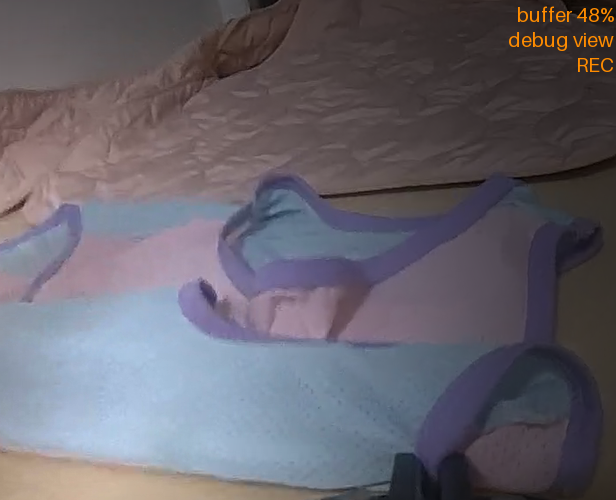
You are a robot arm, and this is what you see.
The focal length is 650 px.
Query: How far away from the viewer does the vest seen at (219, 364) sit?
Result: About 21.8 centimetres.
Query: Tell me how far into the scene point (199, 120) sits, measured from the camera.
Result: About 61.5 centimetres.
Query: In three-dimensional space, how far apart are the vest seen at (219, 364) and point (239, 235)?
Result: About 13.9 centimetres.
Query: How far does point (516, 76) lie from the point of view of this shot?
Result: About 48.7 centimetres.
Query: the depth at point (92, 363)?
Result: About 24.9 centimetres.
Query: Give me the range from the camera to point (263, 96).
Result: About 63.5 centimetres.
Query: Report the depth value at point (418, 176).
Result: About 36.6 centimetres.
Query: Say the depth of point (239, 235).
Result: About 35.0 centimetres.
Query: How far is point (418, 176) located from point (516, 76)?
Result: About 18.4 centimetres.
